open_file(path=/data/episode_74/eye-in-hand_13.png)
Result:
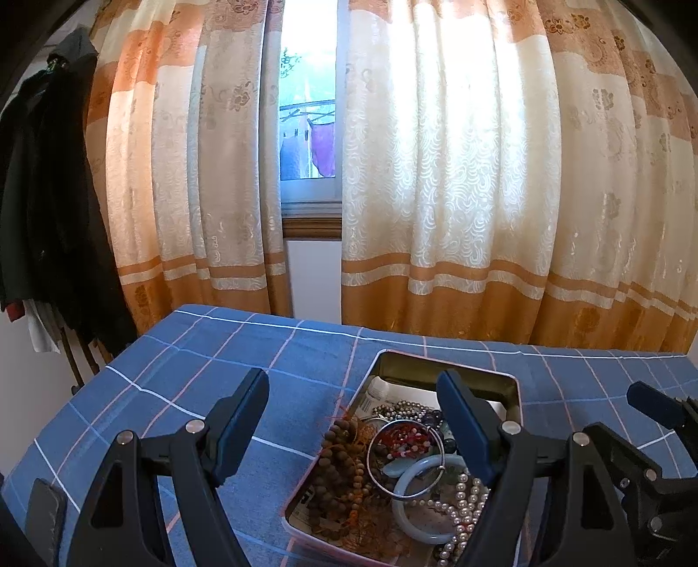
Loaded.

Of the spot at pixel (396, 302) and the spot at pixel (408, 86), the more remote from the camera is the spot at pixel (396, 302).
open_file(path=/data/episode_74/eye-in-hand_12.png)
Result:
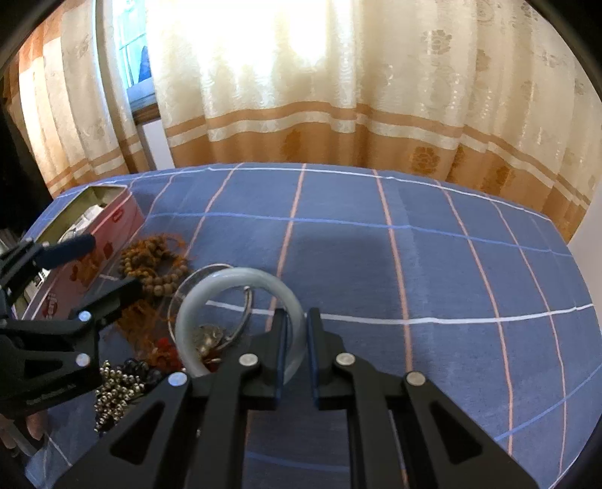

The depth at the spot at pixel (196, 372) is 109 mm.
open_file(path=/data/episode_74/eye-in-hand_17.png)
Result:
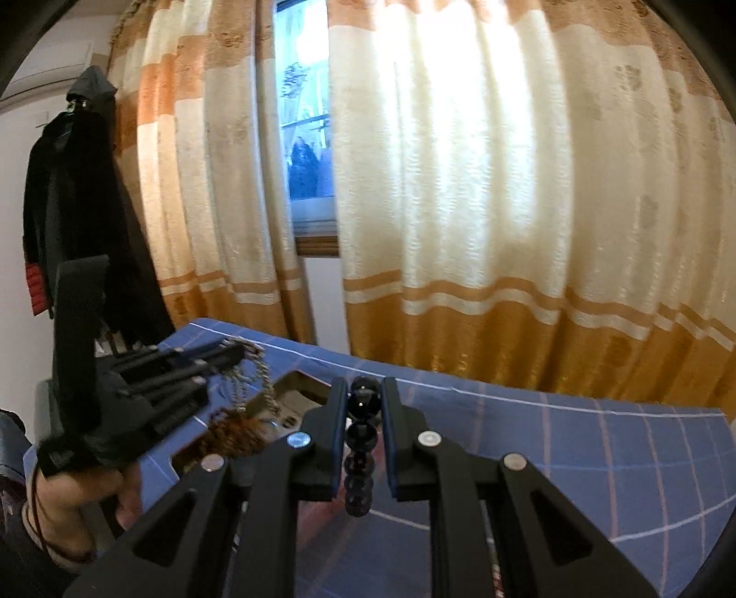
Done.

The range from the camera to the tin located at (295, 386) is 355 mm.
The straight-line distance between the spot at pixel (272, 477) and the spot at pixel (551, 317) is 663 mm.
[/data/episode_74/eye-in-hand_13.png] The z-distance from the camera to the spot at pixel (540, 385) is 260 mm.
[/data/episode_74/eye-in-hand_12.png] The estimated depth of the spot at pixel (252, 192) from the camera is 241 mm.
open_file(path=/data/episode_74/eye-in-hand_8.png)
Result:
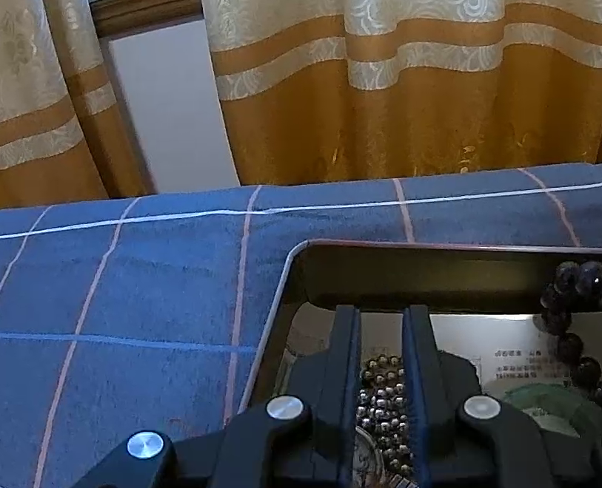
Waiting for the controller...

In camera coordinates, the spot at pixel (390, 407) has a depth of 166 mm.
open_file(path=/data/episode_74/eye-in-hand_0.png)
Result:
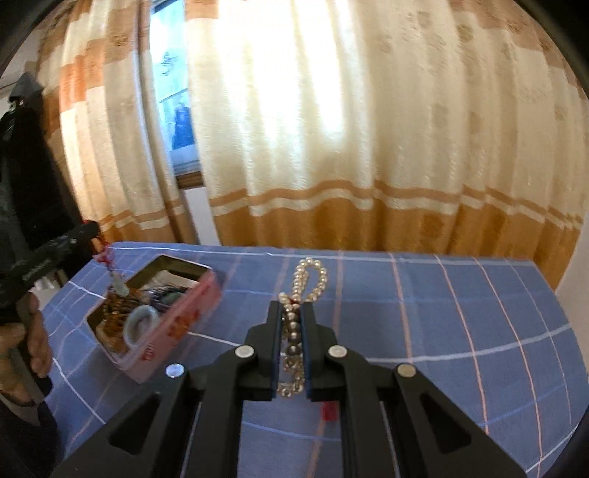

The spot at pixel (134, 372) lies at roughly 194 mm from the camera.
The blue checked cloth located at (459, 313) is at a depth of 235 mm.
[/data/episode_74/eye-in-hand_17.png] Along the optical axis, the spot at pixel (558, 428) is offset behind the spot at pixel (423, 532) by 66 mm.
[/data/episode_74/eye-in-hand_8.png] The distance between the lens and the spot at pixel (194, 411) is 184 mm.
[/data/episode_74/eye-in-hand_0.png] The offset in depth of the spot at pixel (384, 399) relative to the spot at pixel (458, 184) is -442 mm.
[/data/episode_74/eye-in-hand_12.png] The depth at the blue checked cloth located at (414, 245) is 182 mm.
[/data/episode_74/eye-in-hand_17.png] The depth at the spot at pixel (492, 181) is 480 mm.
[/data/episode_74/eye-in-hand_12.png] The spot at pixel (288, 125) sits 543 mm from the camera.
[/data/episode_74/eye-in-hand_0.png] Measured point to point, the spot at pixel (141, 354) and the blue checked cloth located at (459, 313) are 413 mm apart.
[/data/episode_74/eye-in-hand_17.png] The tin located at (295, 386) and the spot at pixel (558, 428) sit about 341 mm from each other.
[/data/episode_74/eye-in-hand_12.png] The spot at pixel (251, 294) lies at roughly 161 mm from the camera.
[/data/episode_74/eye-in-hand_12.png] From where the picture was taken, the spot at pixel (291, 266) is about 175 mm away.
